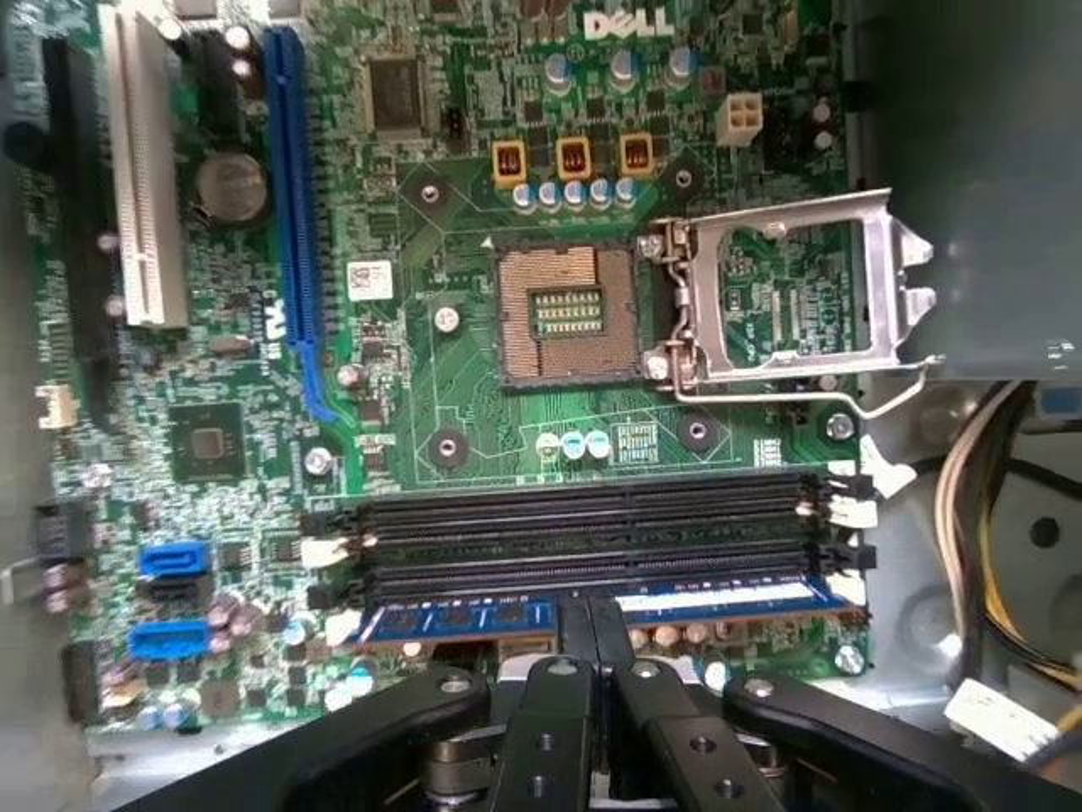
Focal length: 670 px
Tell me the width of the open processor socket seen at (567, 312) in the real world. [mm] Answer: 39 millimetres
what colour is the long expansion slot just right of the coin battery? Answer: Blue
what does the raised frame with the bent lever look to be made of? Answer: It looks like silver-coloured metal.
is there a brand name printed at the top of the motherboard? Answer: Yes, it says DELL
